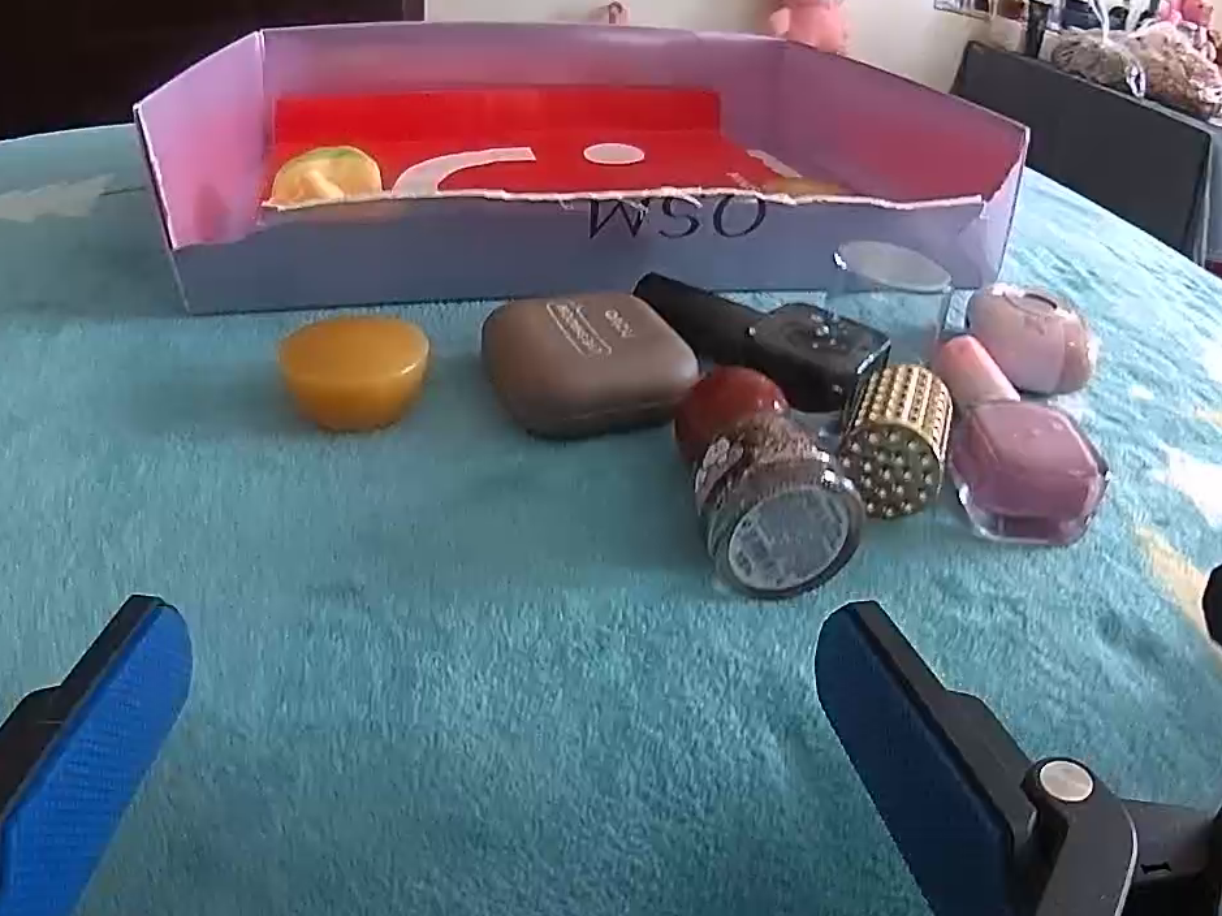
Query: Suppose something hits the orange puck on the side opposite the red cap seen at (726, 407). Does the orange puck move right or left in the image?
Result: Right.
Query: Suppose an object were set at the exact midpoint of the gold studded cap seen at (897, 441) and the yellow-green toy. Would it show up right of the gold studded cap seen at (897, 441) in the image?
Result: No.
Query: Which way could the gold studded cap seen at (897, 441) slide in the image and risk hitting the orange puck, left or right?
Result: Left.
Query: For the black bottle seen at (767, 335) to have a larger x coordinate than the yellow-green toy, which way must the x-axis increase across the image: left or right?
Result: Right.
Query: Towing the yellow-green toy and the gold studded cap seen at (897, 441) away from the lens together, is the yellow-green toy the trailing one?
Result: No.
